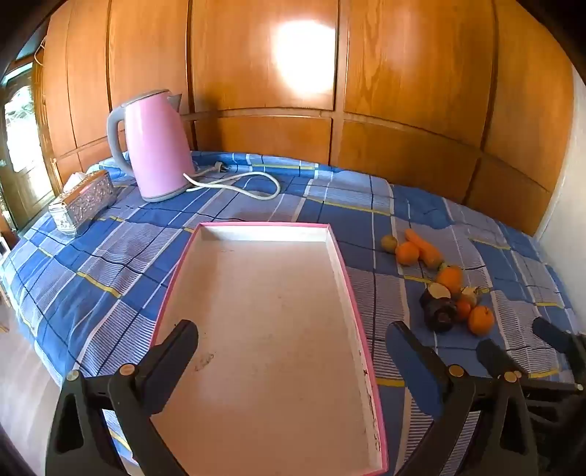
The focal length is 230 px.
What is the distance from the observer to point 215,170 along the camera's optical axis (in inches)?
20.95

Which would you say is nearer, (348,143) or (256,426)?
(256,426)

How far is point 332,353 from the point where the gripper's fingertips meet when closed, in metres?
0.096

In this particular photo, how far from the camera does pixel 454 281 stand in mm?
239

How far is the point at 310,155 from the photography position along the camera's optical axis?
51.0 cm

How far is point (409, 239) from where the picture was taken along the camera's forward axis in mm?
334

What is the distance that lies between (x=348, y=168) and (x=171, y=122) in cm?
41.7

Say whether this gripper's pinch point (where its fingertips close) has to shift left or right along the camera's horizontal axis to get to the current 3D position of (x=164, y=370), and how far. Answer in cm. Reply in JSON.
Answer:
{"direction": "left", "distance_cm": 4.8}

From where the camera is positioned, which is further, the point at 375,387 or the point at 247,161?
the point at 247,161

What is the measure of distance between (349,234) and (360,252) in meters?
0.044

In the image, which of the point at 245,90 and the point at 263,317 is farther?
the point at 245,90

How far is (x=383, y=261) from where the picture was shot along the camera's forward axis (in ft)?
1.000

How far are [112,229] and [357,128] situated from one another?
575 mm

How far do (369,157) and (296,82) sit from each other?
24.7 cm

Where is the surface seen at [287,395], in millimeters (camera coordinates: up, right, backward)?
(-119, -3, -165)

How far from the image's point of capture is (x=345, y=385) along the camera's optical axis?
0.171 m

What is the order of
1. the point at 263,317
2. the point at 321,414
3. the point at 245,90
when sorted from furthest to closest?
the point at 245,90 → the point at 263,317 → the point at 321,414

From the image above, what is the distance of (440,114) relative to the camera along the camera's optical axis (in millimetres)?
354

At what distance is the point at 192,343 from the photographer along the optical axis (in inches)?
3.65

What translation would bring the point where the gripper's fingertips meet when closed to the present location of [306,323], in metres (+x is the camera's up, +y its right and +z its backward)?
(-0.035, 0.015, -0.092)

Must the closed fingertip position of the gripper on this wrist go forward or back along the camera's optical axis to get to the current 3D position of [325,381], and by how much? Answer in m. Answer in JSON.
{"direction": "forward", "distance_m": 0.045}

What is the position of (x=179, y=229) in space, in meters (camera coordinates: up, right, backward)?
(0.043, -0.184, -0.339)

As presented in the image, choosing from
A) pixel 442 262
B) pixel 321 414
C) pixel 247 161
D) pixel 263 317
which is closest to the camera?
pixel 321 414

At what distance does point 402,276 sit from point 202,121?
58.4cm

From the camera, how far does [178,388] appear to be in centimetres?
15.7

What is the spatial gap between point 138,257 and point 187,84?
0.480 metres

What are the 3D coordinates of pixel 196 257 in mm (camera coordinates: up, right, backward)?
(-3, -123, -276)
